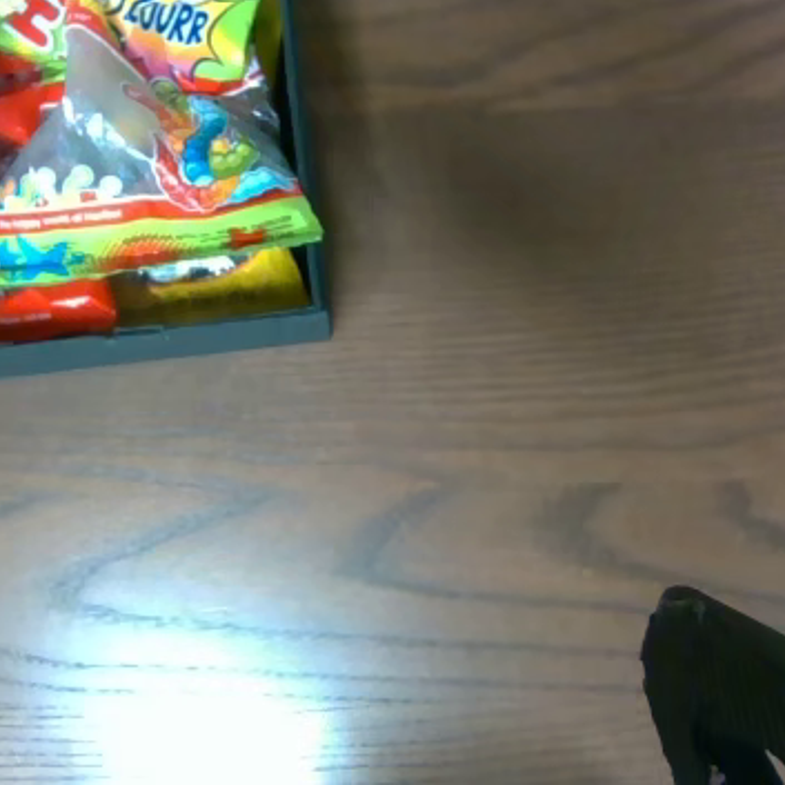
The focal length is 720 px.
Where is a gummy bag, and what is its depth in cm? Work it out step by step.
Location: (147, 183)
Edge pixels: (31, 138), (311, 241)
Span in pixels = √((311 - 31)² + (241 - 138)²) = 298 px
Real span ≈ 10.9 cm
Depth = focal length × real span / span in pixels = 720 × 10.9 / 298 = 26.3 cm
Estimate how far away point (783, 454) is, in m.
0.325
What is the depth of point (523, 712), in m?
0.323
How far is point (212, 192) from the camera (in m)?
0.258
